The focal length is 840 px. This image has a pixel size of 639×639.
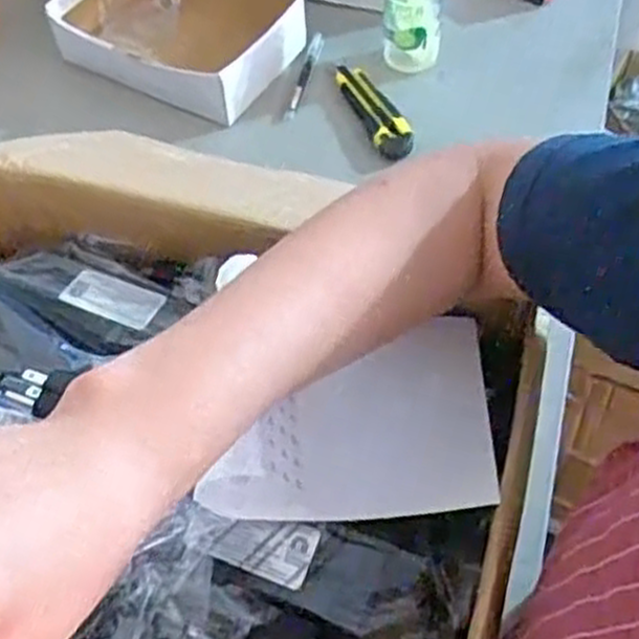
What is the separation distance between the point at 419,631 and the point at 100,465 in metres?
0.18

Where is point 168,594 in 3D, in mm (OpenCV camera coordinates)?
(-68, 122, 388)

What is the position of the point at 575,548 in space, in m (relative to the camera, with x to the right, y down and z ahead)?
(0.093, 0.082, 0.311)

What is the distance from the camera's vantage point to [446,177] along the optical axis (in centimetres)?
40.5

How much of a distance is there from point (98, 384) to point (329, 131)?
1.898 feet

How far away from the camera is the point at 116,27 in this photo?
90.8cm

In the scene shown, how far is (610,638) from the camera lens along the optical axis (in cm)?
27.0

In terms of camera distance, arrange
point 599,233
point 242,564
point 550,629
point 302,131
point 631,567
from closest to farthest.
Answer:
point 631,567 < point 550,629 < point 599,233 < point 242,564 < point 302,131

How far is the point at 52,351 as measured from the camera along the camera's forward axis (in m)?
0.48

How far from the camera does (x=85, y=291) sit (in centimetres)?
50.4

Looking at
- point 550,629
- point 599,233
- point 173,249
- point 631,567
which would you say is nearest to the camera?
point 631,567

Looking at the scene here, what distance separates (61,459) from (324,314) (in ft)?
0.41

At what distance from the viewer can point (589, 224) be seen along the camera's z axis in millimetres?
365

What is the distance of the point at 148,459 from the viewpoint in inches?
11.75

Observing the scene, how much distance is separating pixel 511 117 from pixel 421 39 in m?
0.16

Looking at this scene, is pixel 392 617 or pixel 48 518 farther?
pixel 392 617

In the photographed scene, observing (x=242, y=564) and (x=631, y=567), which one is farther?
(x=242, y=564)

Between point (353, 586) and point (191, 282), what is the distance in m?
0.21

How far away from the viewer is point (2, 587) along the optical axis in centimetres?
25.9

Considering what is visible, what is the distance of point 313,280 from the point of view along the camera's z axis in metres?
0.37

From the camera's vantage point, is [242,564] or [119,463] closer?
[119,463]

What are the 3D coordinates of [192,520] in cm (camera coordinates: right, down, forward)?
(-6.0, 9.3, 40.4)
